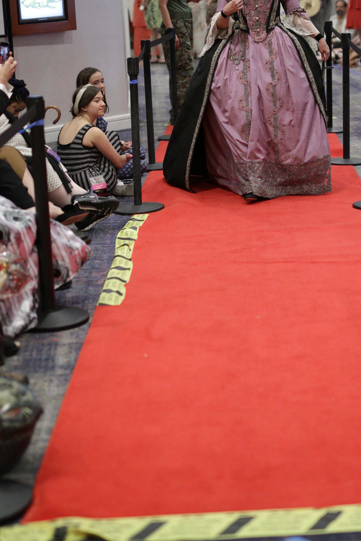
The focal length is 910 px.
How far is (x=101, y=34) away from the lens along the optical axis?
8.00 meters

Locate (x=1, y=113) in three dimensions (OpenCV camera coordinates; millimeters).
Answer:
(-831, -732, 4257)

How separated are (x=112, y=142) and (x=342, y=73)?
4.94 meters

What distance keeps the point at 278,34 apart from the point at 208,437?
3.33 meters

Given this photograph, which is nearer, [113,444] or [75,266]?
[113,444]

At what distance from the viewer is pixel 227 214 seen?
5071mm

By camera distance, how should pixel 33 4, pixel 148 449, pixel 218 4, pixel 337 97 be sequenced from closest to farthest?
pixel 148 449 → pixel 218 4 → pixel 33 4 → pixel 337 97

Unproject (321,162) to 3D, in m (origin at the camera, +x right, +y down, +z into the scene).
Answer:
(0.83, -0.63, 5.31)

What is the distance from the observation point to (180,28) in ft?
26.2

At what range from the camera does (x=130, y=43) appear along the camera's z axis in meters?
15.1

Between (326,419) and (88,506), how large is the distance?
76 centimetres

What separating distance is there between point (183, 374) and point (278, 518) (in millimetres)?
906

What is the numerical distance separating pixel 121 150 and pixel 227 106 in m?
0.72

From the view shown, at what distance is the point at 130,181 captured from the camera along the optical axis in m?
5.94

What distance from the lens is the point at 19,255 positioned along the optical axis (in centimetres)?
336

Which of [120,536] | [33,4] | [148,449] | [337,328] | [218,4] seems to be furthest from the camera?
[33,4]

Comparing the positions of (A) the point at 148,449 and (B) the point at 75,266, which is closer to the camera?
(A) the point at 148,449

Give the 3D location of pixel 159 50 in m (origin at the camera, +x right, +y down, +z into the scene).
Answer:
(-0.36, -3.73, 15.28)

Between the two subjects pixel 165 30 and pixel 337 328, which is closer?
pixel 337 328

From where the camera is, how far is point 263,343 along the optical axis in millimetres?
3292

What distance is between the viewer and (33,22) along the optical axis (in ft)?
24.3

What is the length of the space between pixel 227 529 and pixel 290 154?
3.37m

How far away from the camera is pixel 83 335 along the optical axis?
347cm
